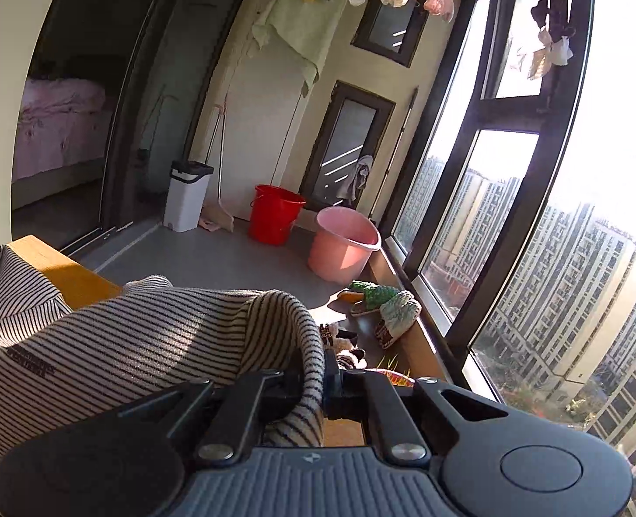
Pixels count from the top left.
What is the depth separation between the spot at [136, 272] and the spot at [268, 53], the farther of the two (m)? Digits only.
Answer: 0.62
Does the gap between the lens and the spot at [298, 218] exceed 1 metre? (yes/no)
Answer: Yes
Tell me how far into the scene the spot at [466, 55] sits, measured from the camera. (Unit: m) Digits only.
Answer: 1.83
